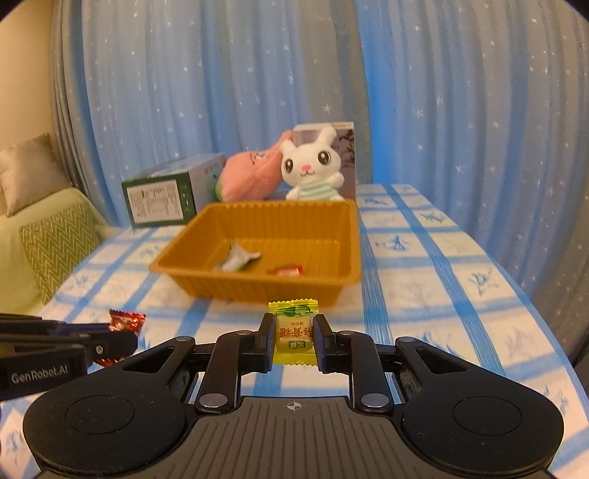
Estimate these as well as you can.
<question>Tell me the distance from the viewpoint to the spot at pixel (x=455, y=109). Report lengths in millimetres. Leave out the unit.</question>
<answer>601</answer>
<question>How far away does the tray at (x=176, y=258) sit from the point where this was shot, in millimetres? Leave out the unit.</question>
<answer>390</answer>
<question>what is distance between the tray at (x=176, y=258) and the yellow wrapped candy at (x=294, y=331)
Report lengths in millimetres. Leave out the unit.</question>
<answer>312</answer>
<question>What's the camera depth reading for the wrapper at (x=239, y=258), in millimetres? Leave out the unit.</question>
<answer>420</answer>
<question>Roughly how much farther back than the spot at pixel (x=353, y=92) is the spot at pixel (x=204, y=91), in millimetres? Leave out the unit.</question>
<answer>148</answer>
<question>Is the yellow wrapped candy at (x=294, y=331) farther from the camera than the spot at pixel (x=341, y=269), or is it the other way around?</question>
<answer>spot at pixel (x=341, y=269)</answer>
<question>Estimate the camera's range to the spot at pixel (x=434, y=432). Report lengths in millimetres. Leave out the unit.</question>
<answer>42</answer>
<question>Of the spot at pixel (x=499, y=170) and the spot at pixel (x=203, y=72), which sits deeper in the scene?</question>
<answer>spot at pixel (x=203, y=72)</answer>
